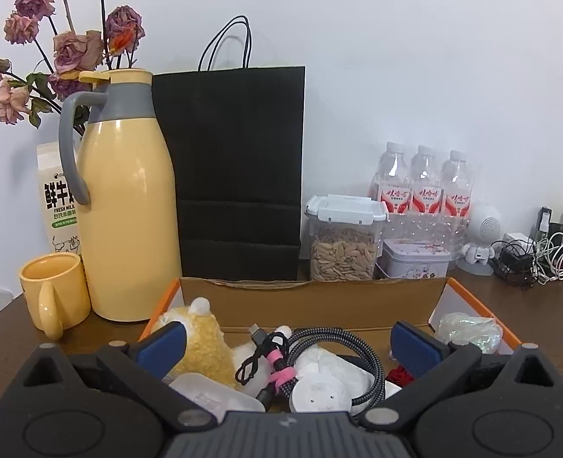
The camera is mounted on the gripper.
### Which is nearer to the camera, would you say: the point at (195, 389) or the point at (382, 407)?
The point at (382, 407) is in front.

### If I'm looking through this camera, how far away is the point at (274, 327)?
About 14.5 in.

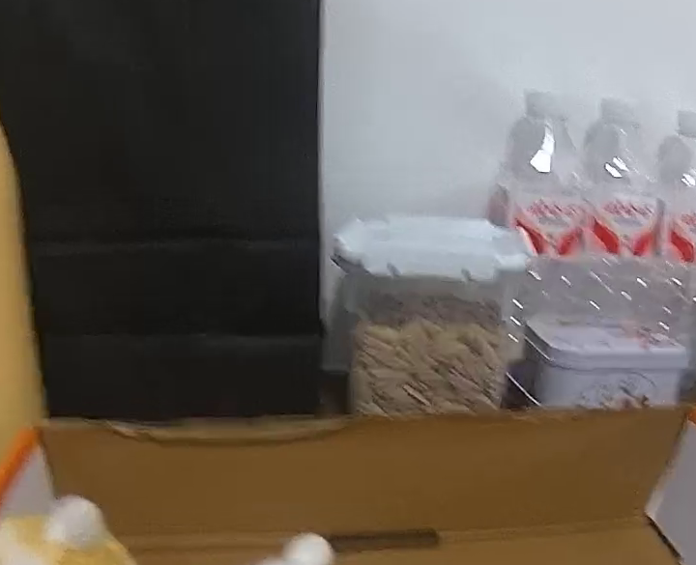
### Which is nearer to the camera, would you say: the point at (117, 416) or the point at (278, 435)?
The point at (278, 435) is in front.

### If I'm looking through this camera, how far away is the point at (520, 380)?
About 19.5 in.

